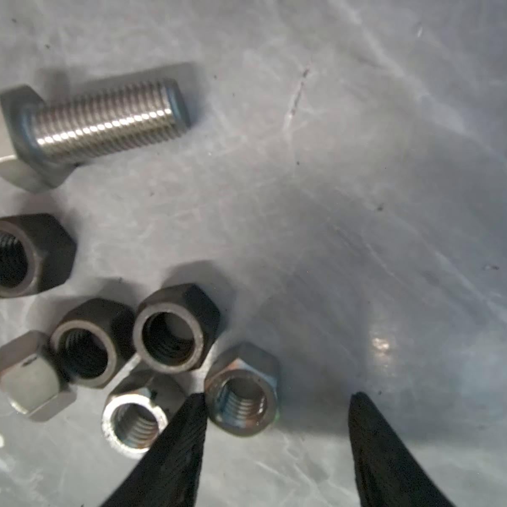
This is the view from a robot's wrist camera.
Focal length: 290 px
Would someone who claims the silver screw at x=34, y=138 lies right of the image centre be mistaken?
(A) no
(B) yes
Answer: B
After spinning the image a full circle, would the silver screw at x=34, y=138 lie left or right of centre?
(A) right
(B) left
Answer: B
For a viewer looking at a mirror reflection of this photo, which item sits on the right-hand side, the black nut at x=34, y=245 or the silver nut at x=245, y=372?
(A) the black nut
(B) the silver nut
Answer: A
Which object has less sideways clearance from the picture's right border, the black nut at x=34, y=245 or the silver nut at x=245, y=372?
(A) the black nut
(B) the silver nut
Answer: B
